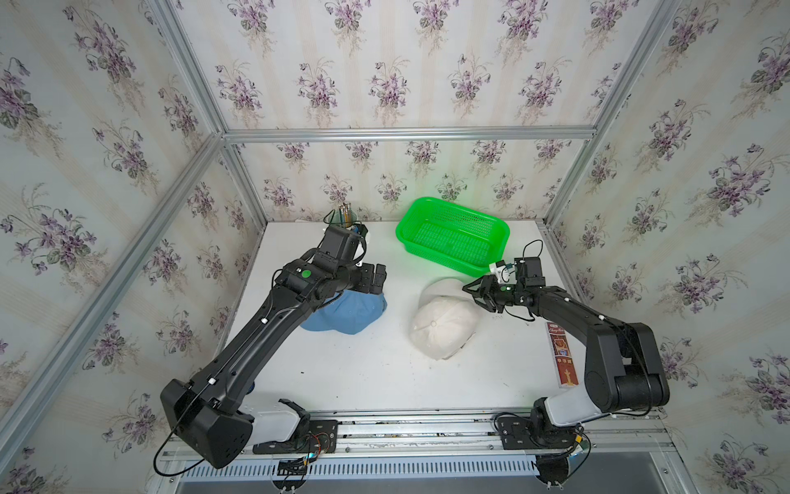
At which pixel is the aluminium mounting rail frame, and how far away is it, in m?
(379, 452), 0.731 m
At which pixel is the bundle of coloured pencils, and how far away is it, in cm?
(345, 209), 102.2 cm
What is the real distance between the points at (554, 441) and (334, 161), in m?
1.026
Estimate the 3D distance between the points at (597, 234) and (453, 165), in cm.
54.4
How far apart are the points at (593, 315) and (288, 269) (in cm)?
53.9
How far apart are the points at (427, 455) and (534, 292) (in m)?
0.463
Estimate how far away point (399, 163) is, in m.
1.086
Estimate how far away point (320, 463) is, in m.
0.708
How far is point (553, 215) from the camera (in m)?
1.230
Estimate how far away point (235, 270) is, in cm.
107.2
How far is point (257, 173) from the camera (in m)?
1.093
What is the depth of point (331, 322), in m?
0.889
